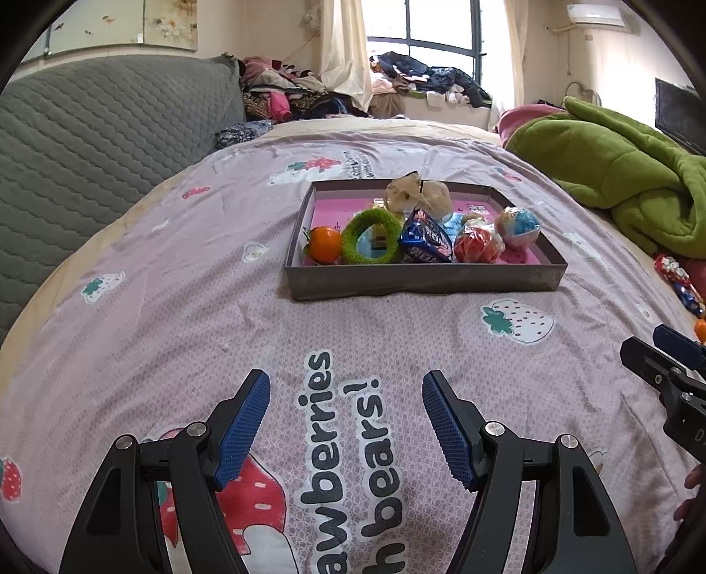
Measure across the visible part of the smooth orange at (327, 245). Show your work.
Physical span ~ 3.3 cm
Edge pixels: (308, 245), (341, 245)
Apparent span = 341 - 308 = 33 px
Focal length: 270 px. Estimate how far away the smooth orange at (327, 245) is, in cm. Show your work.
Distance from the camera = focal length * physical span / apparent span = 270 * 3.3 / 33 = 27.0 cm
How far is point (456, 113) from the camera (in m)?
2.140
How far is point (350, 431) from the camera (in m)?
0.151
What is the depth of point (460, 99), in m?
1.999
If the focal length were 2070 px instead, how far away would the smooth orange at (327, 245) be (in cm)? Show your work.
Distance from the camera = focal length * physical span / apparent span = 2070 * 3.3 / 33 = 207.0 cm
